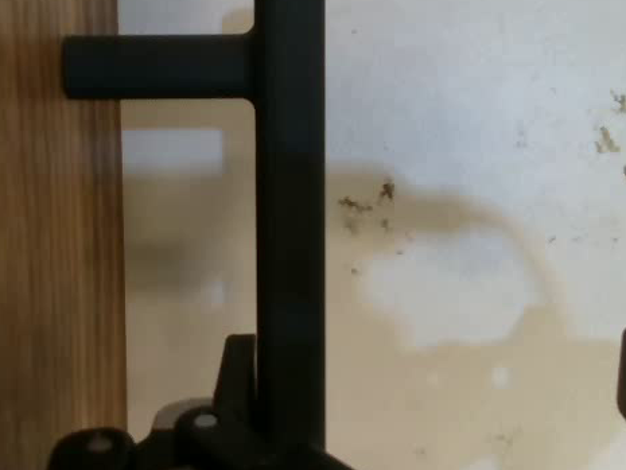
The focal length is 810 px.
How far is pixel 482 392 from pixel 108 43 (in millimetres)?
149

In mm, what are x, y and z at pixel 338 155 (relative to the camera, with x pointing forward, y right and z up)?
(242, 8, 24)

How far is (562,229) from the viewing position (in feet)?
0.795

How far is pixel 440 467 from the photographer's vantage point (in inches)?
9.85

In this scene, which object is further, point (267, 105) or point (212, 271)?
point (212, 271)

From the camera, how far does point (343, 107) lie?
0.240 metres

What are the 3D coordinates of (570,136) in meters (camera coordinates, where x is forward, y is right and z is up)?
(0.239, 0.074, 0.029)

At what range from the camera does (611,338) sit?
245 millimetres

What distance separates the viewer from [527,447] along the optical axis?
0.249 metres

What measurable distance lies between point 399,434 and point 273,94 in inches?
4.99

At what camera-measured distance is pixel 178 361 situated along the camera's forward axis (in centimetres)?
24.9

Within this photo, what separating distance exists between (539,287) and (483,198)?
0.102ft

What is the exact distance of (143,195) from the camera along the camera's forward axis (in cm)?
24.5

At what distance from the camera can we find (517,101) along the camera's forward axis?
9.39 inches

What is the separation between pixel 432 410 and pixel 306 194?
10.7 centimetres

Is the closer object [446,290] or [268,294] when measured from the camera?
[268,294]
